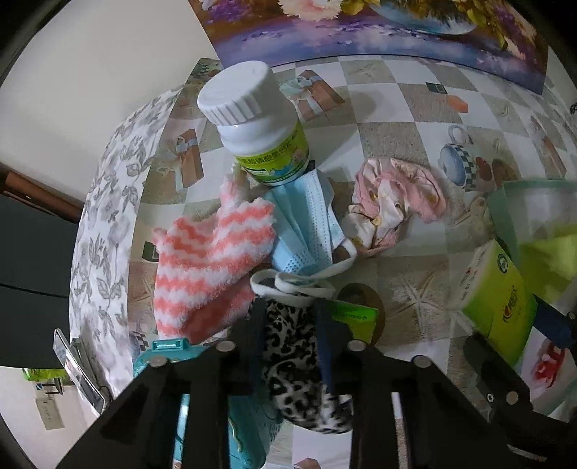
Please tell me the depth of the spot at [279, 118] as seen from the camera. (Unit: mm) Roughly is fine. 123 millimeters
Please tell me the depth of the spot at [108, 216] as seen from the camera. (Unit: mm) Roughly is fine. 281 millimeters
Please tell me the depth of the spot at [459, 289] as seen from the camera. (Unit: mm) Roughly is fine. 93 millimeters
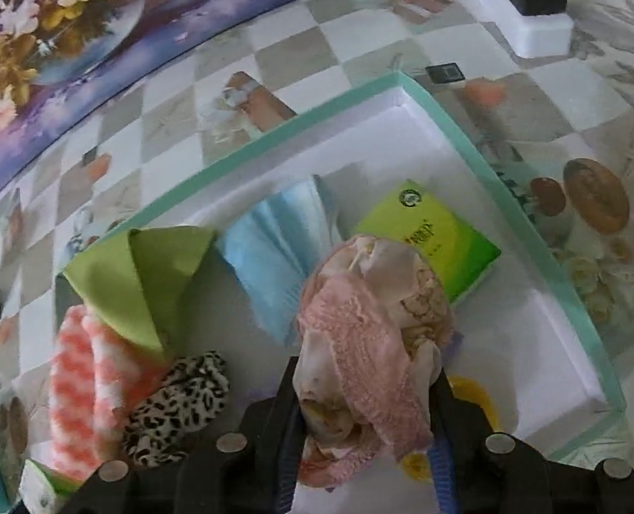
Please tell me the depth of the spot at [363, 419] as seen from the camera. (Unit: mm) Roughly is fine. 90 millimeters
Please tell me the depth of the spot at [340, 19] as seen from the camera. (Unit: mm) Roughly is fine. 309 millimeters
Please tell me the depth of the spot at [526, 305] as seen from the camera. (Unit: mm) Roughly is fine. 180 millimeters
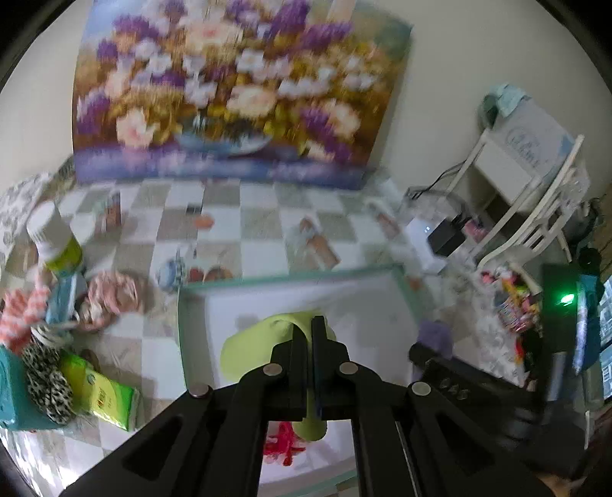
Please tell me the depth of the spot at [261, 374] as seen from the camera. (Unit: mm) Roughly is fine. 75 millimeters
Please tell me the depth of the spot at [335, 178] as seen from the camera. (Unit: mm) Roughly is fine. 438 millimeters
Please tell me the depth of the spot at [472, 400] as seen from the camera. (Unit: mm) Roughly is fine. 81 millimeters
